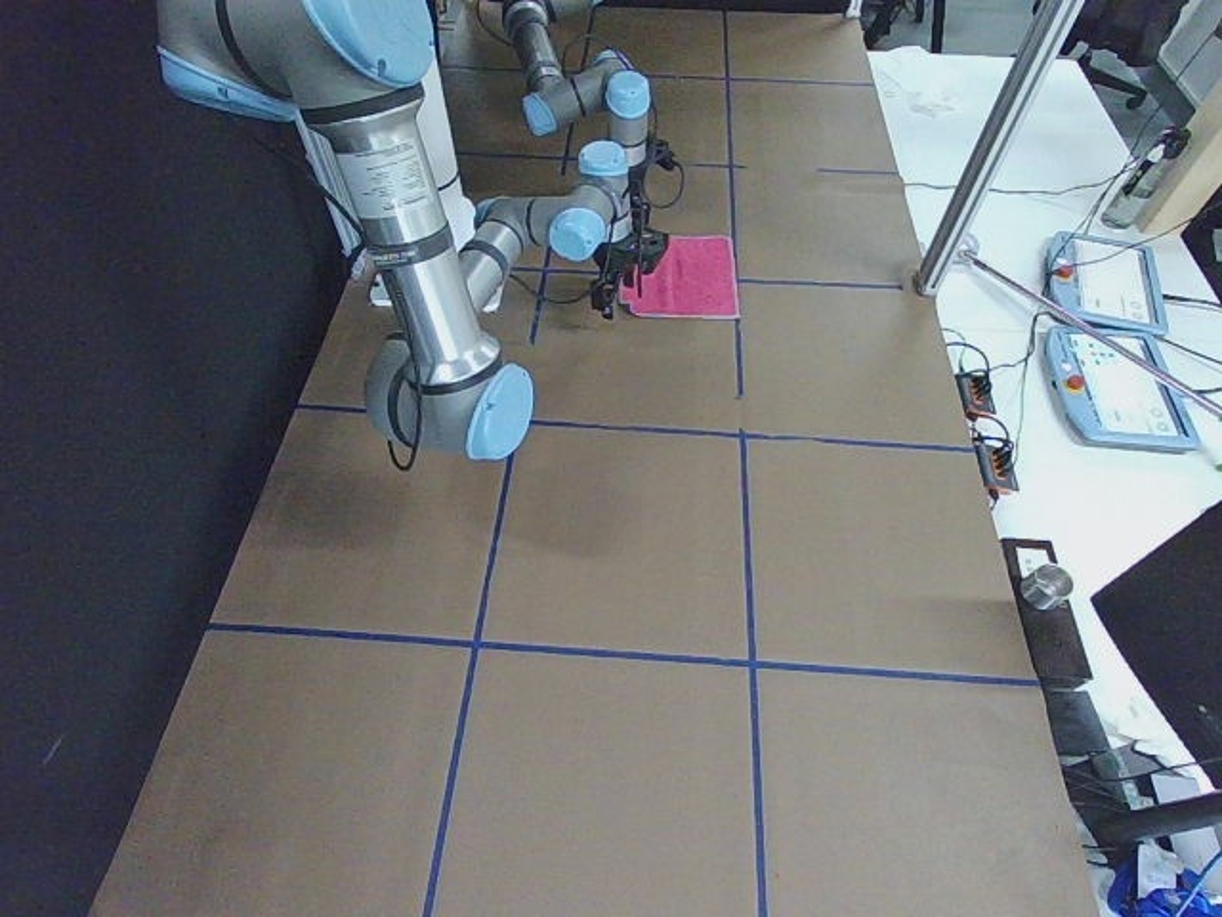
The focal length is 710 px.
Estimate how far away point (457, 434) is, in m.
0.83
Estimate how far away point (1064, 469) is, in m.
1.32
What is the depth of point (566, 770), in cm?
92.5
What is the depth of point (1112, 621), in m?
0.99
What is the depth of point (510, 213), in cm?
109.9
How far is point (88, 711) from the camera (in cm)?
94.1
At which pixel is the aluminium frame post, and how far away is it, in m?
(1045, 31), 1.024 m
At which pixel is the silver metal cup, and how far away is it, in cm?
(1047, 585), 108.4 cm
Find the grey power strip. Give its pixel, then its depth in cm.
(1127, 203), 166.8 cm
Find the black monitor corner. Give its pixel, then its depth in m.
(1163, 612), 0.890 m
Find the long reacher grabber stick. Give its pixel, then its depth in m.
(1156, 373), 1.424 m
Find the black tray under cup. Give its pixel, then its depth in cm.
(1058, 650), 105.5 cm
